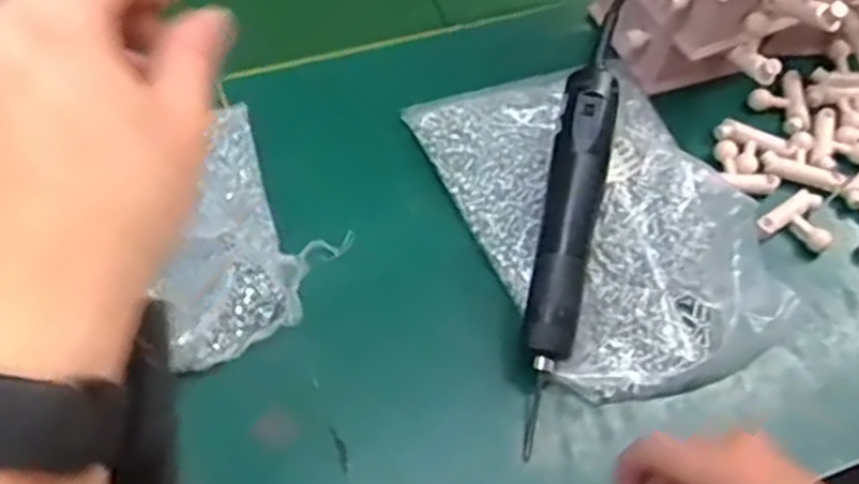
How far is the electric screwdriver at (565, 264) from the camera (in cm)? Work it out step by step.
Edges: (597, 69), (525, 462)
Physical span across the view ≈ 25.9 cm
Span in pixels = √((597 − 525)² + (462 − 69)²) = 400 px
Focal length ≈ 800 px
Depth = focal length × physical span / span in pixels = 800 × 25.9 / 400 = 51.8 cm
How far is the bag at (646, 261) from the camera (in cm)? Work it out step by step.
Edges: (529, 77), (711, 383)
Physical span across the view ≈ 25.4 cm
Span in pixels = √((711 − 529)² + (383 − 77)²) = 356 px
Depth = focal length × physical span / span in pixels = 800 × 25.4 / 356 = 57.1 cm
